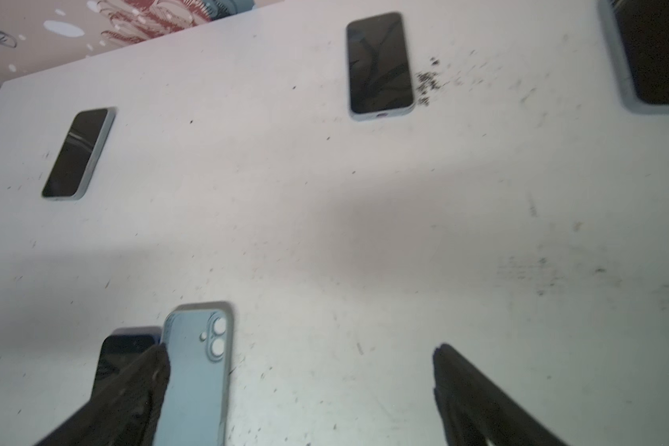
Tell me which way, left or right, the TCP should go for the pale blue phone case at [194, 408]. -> Left
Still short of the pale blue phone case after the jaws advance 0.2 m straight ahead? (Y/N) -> N
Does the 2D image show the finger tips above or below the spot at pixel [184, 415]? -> Above
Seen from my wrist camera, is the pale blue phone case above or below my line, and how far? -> 0.179 m down
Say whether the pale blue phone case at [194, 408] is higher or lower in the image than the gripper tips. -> Lower
